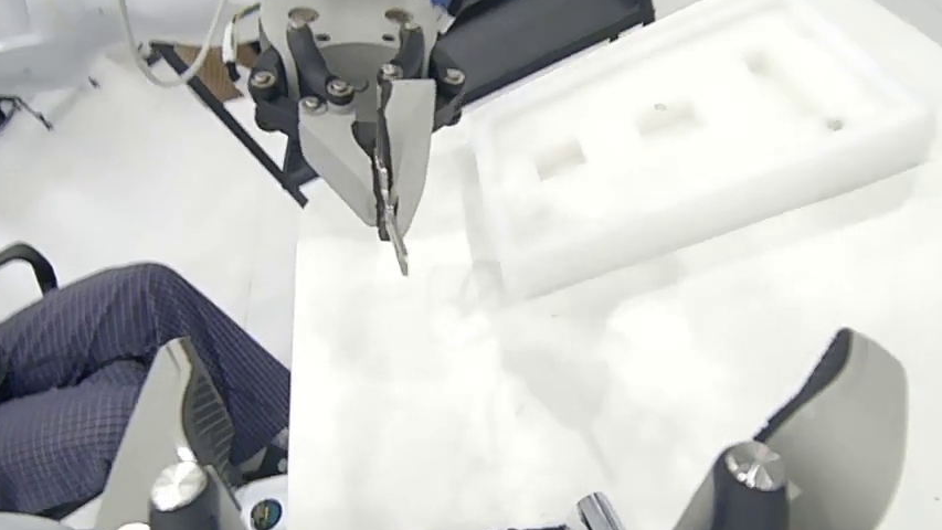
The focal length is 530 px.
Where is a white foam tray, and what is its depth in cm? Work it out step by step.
Position in the image: (738, 112)
Edges: (481, 195), (874, 61)
Size in pixels = sqrt((874 - 481)^2 + (195 - 61)^2) = 415 px
Actual size: about 30.2 cm
Depth = focal length * actual size / size in pixels = 530 * 30.2 / 415 = 38.6 cm
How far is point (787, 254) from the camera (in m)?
0.350
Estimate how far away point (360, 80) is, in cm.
21.7
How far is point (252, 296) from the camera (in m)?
1.369
